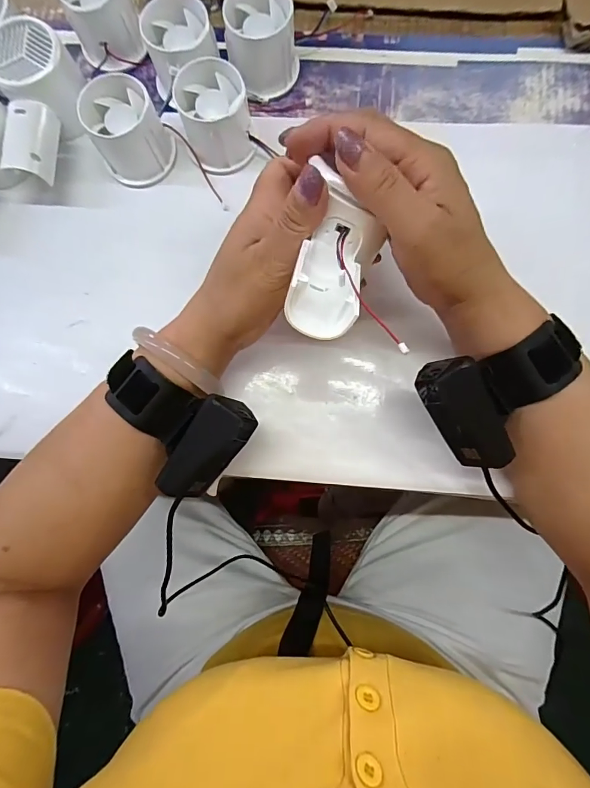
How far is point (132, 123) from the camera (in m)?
0.29
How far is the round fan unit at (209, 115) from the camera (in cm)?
31.1
